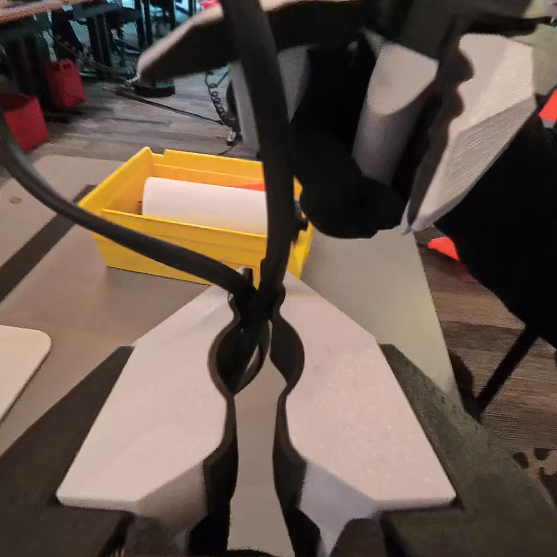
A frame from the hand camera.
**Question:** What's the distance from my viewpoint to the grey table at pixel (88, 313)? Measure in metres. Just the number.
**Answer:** 0.507

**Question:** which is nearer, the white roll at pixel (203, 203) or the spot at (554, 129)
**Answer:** white roll at pixel (203, 203)

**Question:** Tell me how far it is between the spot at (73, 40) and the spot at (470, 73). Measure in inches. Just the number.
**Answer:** 173.1

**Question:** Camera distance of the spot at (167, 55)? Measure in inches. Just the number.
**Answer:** 5.2

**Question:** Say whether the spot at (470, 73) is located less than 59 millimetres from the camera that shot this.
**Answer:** no

